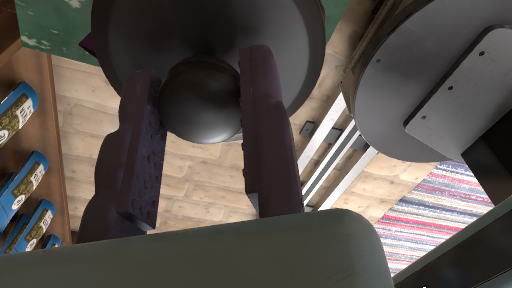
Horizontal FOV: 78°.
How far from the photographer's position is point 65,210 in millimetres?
1074

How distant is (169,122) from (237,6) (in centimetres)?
4.9

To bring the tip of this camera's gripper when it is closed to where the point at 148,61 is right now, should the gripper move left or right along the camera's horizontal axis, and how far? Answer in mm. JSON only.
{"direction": "left", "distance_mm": 39}

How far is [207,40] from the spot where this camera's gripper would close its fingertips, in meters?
0.020

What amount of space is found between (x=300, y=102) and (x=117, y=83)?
83 mm

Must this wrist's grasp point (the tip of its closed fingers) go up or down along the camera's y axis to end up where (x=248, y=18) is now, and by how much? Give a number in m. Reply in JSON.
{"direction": "up", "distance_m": 0.019}

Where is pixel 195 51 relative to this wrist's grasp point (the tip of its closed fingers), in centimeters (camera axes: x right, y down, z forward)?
(-1.9, -0.9, 1.2)

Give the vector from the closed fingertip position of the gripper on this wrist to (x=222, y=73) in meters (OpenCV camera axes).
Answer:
(-0.006, 0.006, -0.014)

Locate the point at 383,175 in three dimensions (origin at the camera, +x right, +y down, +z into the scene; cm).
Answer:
(48.5, 12.0, 120.6)

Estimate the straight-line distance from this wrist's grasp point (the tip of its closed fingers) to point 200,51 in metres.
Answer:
0.022

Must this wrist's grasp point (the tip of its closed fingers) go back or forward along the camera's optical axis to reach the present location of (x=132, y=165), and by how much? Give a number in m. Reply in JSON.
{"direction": "back", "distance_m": 0.024}

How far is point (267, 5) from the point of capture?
0.382 feet

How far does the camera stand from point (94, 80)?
2.941 feet

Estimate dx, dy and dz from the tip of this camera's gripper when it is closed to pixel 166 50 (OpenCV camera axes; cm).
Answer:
(-3.1, -0.9, 1.2)

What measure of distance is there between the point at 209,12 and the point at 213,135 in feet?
0.150

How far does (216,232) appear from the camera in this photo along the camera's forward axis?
0.061 metres

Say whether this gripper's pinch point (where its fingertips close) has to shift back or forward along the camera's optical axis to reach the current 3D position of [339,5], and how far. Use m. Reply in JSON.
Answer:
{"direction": "forward", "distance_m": 0.371}

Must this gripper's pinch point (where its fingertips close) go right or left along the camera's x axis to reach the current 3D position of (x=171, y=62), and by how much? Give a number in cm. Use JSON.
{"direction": "left", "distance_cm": 3.0}

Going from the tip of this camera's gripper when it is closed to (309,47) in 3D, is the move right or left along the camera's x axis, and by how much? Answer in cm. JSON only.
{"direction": "right", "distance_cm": 2.7}

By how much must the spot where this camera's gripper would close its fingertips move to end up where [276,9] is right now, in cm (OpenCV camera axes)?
(1.3, -2.1, 0.2)
